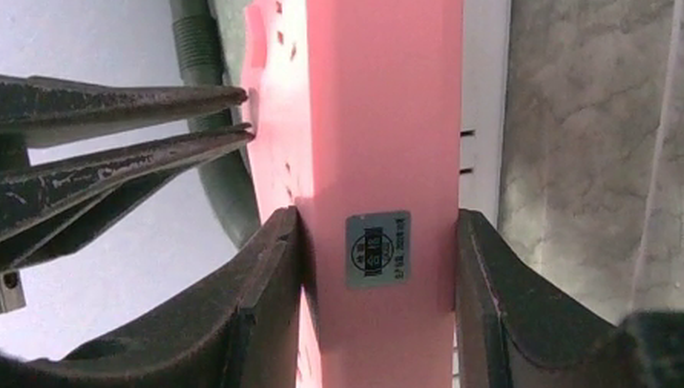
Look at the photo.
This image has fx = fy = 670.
Input: Compute the depth of the point at (74, 339) in camera coordinates. (Unit: cm)
Output: around 77.6 centimeters
Input: the depth at the point at (494, 149), in cm?
Output: around 21.3 centimeters
Input: How much distance separates the camera from the point at (322, 34), in cm?
Output: around 11.3 centimeters
Input: How far are the point at (74, 339) and the point at (112, 241) from each other, in cm?
Output: around 11.2 centimeters
Input: Camera distance of the point at (440, 278), in cm?
Output: around 13.8 centimeters
Input: Which has the lower depth value, the point at (112, 241) or the point at (75, 166)?
Output: the point at (75, 166)
Input: How far is the point at (514, 233) to the point at (440, 278), in cm?
Output: around 8.9 centimeters
Input: please estimate depth for the point at (514, 233)
(Unit: cm)
Output: around 21.9 centimeters
